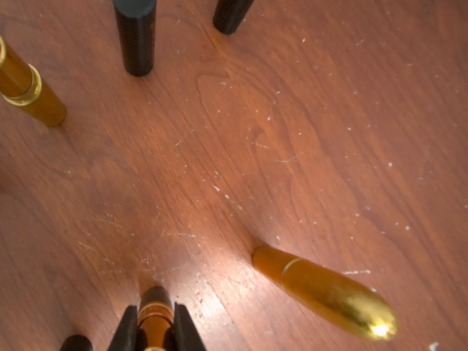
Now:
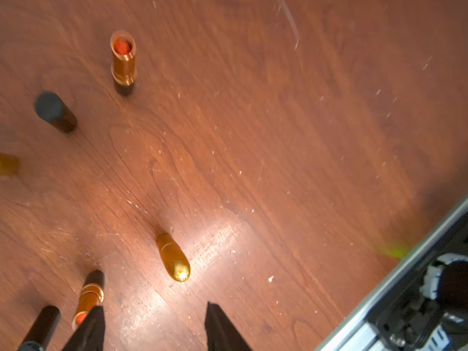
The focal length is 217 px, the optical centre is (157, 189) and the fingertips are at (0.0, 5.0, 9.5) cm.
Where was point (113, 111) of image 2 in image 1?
[207, 53]
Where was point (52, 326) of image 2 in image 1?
out of view
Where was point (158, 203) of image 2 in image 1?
[259, 196]
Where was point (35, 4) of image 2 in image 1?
out of view
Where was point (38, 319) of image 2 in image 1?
out of view
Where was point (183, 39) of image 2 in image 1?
out of view
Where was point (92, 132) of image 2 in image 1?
[174, 80]
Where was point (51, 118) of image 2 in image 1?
[135, 17]
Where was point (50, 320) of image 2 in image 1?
out of view
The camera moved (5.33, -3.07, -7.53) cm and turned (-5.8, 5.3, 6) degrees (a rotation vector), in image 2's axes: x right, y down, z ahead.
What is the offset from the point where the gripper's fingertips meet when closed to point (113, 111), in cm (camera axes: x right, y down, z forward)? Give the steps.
In image 1: (207, 53)
Lens distortion: small
Corrected for the turn = (207, 53) rotated by (5.8, -5.3, -6) degrees = (173, 19)
Parallax in y = 19 - 111 = -92 px
Pixels from centre = 19 - 189 = -170 px
Depth = (focal length × move down - pixels from centre × move ahead) / parallax = (217 × (-3.07) - (-170) × (-7.53)) / (-92) = (-666.19 - 1280.1) / (-92) = -1946.29 / (-92) = 21.2 cm
Right of the camera ≈ -4.3 cm
Down from the camera ≈ -7.1 cm
From the fingertips = (right, down, depth) - fingertips = (-4.3, -7.1, 21.2) - (0.0, 5.0, 9.5) = (-4.3, -12.1, 11.7) cm
Between the fingers? no
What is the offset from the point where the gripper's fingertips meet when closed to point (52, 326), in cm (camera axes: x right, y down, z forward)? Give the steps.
In image 1: out of view, so can't triangulate
Depth by eye ≈ 19.8 cm
Right of the camera ≈ -9.6 cm
Down from the camera ≈ 11.7 cm
From the fingertips = (right, down, depth) - fingertips = (-9.6, 11.7, 19.8) - (0.0, 5.0, 9.5) = (-9.6, 6.7, 10.3) cm
Between the fingers? no
